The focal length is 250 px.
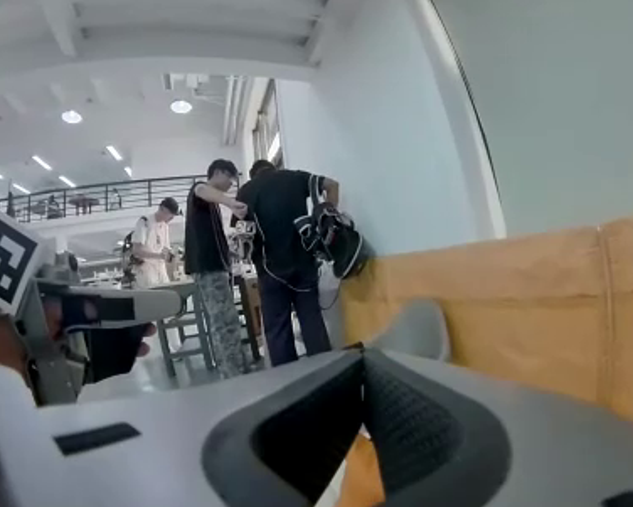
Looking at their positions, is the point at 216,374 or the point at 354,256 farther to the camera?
the point at 216,374

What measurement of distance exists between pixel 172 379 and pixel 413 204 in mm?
2229

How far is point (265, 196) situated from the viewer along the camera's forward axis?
1.578 meters

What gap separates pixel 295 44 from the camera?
1.849 meters

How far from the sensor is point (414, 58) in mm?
968

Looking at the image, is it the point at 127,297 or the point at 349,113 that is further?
the point at 349,113

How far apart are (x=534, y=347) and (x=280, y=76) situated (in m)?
2.558

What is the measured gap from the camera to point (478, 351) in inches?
34.63

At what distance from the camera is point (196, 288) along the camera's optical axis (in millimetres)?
2128

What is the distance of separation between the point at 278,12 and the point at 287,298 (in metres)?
2.143

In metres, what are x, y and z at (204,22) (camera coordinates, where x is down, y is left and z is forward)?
(-1.731, 0.952, 1.476)

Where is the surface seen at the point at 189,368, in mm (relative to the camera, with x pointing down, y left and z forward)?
(1028, 1152, 2162)

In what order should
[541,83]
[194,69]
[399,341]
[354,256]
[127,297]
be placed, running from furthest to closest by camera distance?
[194,69], [354,256], [399,341], [541,83], [127,297]

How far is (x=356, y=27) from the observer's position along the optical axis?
4.413ft

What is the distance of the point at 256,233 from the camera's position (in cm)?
158.9

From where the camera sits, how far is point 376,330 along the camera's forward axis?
156.6cm

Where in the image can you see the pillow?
[354,506]

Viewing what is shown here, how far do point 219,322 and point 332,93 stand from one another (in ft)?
6.022
